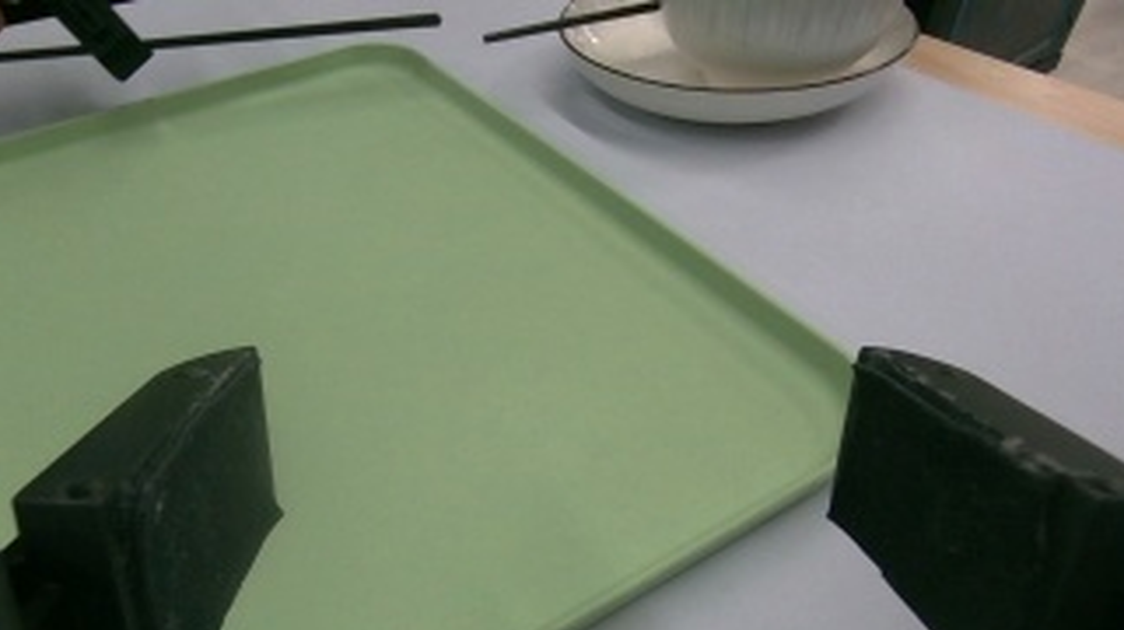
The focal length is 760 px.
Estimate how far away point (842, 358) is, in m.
0.24
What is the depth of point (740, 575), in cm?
20.5
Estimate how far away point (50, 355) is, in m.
0.28
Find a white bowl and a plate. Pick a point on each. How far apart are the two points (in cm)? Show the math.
White bowl: at (786, 36), depth ~ 33.8 cm
Plate: at (698, 99), depth ~ 34.8 cm
Offset across the image ~ 4.4 cm
Depth offset = 34.8 - 33.8 = 1.0 cm
Straight-line distance = sqrt(offset across the image**2 + depth offset**2) = sqrt(4.4**2 + 1.0**2) = 4.5 cm
